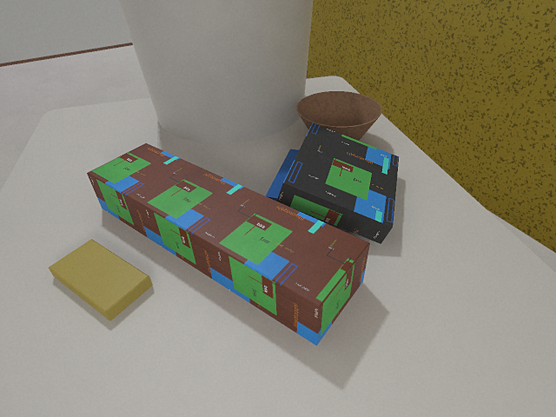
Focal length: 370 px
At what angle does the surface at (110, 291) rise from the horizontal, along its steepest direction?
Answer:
approximately 0°
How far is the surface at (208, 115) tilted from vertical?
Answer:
approximately 4°
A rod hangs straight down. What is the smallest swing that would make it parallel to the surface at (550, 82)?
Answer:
approximately 0°
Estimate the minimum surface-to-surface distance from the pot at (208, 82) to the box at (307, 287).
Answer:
approximately 3.1 in
